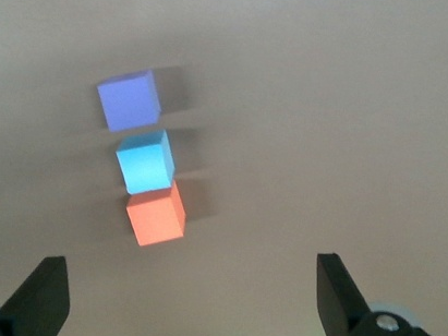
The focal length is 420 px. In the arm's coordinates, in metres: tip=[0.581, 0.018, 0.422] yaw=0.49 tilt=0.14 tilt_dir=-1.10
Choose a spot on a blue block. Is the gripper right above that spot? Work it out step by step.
Blue block: at (144, 155)
Going straight down, the gripper lands at: (210, 73)
Error right in the picture ≈ -0.085 m
Error up in the picture ≈ -0.096 m
Picture right, in the arm's axes = (cos(yaw), sin(yaw)) = (cos(0.49), sin(0.49)) = (0.882, 0.471)
Picture up, in the arm's axes = (-sin(yaw), cos(yaw)) = (-0.471, 0.882)
Move = error right × picture right + error up × picture up = -0.085 × (0.882, 0.471) + (-0.096) × (-0.471, 0.882) = (-0.030, -0.125) m
Goal = tip + move = (0.581, 0.018) + (-0.030, -0.125) = (0.551, -0.107) m
Distance to move = √((-0.030)² + (-0.125)²) = 0.129 m
Lined up (within 0.02 m)? 0.129 ≥ 0.02, so no
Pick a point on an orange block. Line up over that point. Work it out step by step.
Orange block: at (156, 212)
Going straight down, the gripper lands at: (210, 73)
Error right in the picture ≈ -0.074 m
Error up in the picture ≈ -0.177 m
Picture right, in the arm's axes = (cos(yaw), sin(yaw)) = (cos(0.49), sin(0.49)) = (0.882, 0.471)
Picture up, in the arm's axes = (-sin(yaw), cos(yaw)) = (-0.471, 0.882)
Move = error right × picture right + error up × picture up = -0.074 × (0.882, 0.471) + (-0.177) × (-0.471, 0.882) = (0.018, -0.191) m
Goal = tip + move = (0.581, 0.018) + (0.018, -0.191) = (0.599, -0.173) m
Distance to move = √(0.018² + (-0.191)²) = 0.192 m
Lined up to begin with (within 0.02 m)? 0.192 ≥ 0.02, so no
